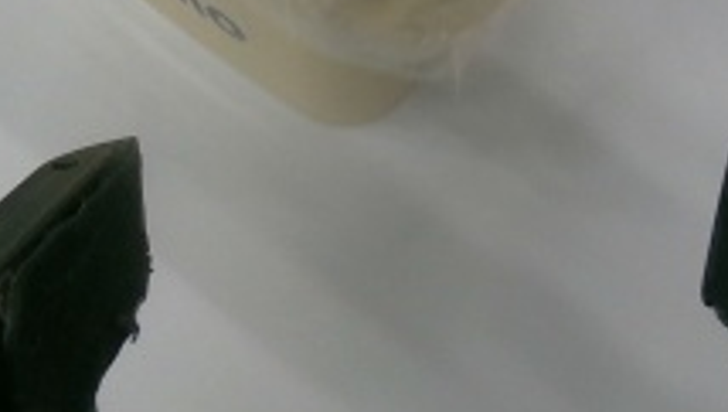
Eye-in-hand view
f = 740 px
<question>please estimate depth for the point at column 341, row 8
Report lengths in centimeters.</question>
<answer>about 15.8 centimetres</answer>
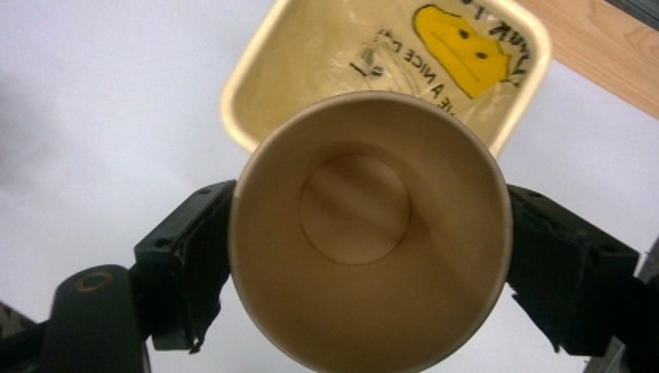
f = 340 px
<question>please estimate depth for the point at column 602, row 296
Report lengths in centimeters.</question>
<answer>about 6.6 centimetres</answer>
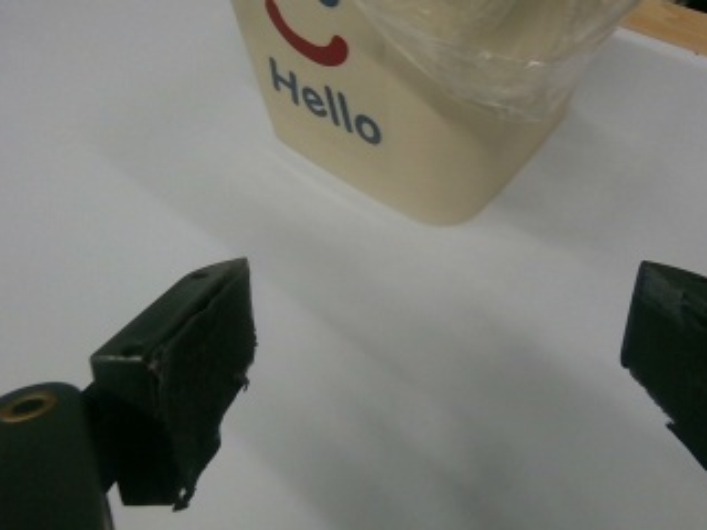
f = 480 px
<question>please estimate depth for the point at column 416, row 151
Report lengths in centimeters.</question>
<answer>about 20.2 centimetres</answer>
